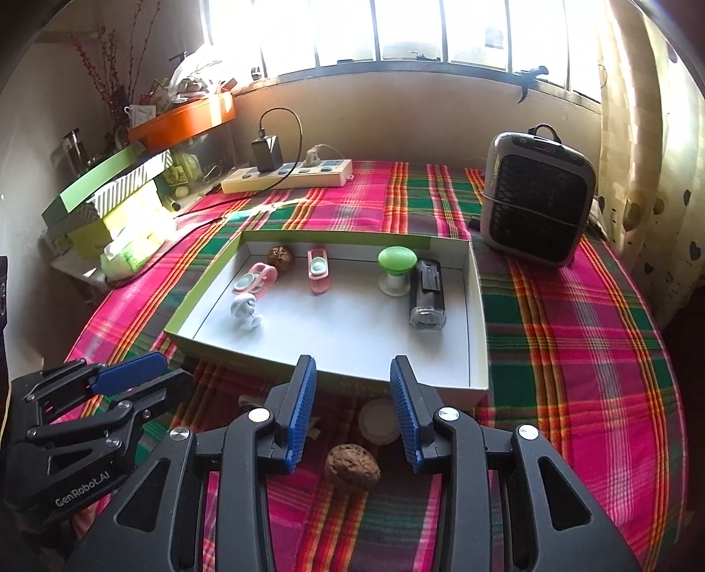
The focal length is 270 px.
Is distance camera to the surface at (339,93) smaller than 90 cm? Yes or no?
yes
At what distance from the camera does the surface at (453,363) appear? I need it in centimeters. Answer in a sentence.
From where the picture was taken, the surface at (453,363) is about 18.4 cm away.
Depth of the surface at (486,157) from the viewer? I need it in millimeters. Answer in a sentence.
The depth of the surface at (486,157) is 476 mm.
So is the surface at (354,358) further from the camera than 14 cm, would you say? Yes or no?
yes
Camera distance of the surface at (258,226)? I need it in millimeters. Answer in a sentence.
In camera coordinates, the surface at (258,226) has a depth of 353 mm.
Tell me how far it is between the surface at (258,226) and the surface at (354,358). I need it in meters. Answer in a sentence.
The distance of the surface at (258,226) from the surface at (354,358) is about 0.248 m.
